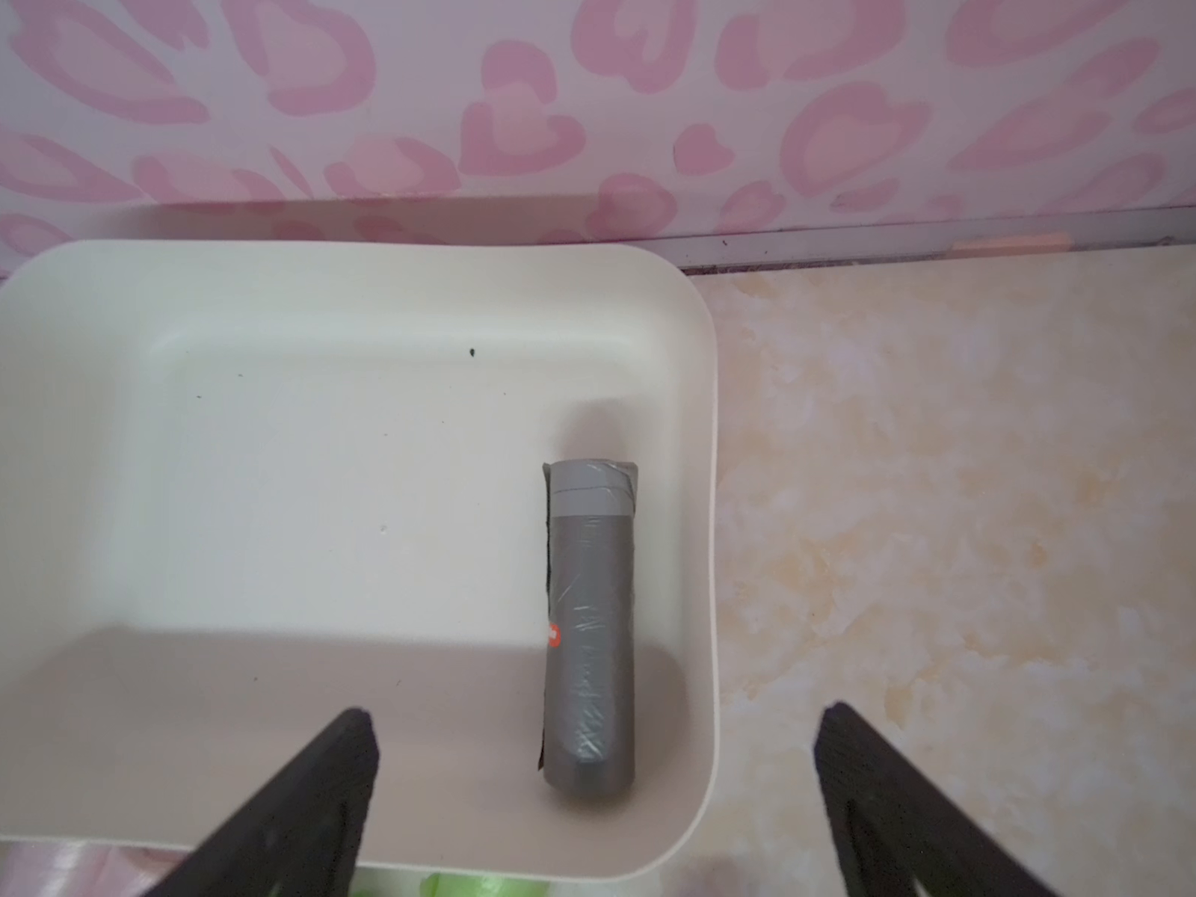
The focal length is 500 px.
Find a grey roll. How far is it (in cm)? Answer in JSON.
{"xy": [589, 622], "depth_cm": 24.4}
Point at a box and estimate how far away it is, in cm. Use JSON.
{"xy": [71, 326], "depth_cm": 26.5}
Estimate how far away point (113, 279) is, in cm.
26.4
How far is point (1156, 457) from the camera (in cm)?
29.7
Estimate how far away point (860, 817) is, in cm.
8.0
